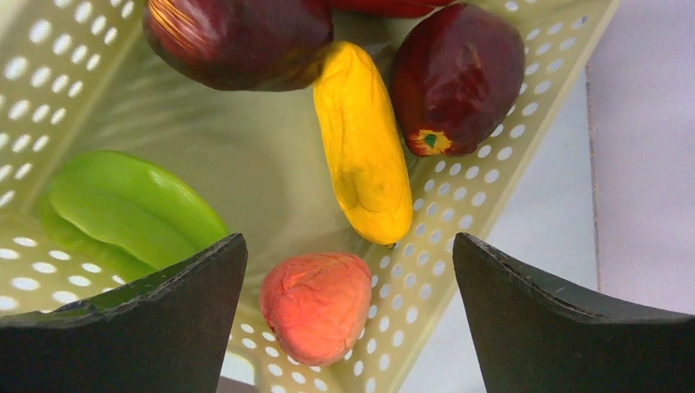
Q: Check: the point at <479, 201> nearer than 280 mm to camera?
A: Yes
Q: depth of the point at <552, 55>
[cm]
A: 19.6
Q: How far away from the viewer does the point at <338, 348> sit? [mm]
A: 190
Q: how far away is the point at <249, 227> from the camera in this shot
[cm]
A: 22.2
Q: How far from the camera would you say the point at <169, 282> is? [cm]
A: 9.0
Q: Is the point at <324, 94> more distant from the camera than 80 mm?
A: Yes
